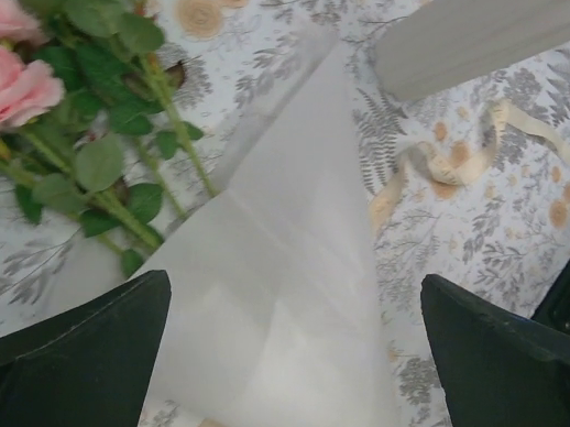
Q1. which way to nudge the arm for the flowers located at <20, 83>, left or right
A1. Left

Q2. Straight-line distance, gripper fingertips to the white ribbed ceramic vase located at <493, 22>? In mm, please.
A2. 296 millimeters

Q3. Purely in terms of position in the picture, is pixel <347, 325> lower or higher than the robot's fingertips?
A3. Lower

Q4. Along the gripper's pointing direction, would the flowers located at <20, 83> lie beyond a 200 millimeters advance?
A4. No

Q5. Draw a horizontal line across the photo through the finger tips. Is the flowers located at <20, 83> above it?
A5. Yes

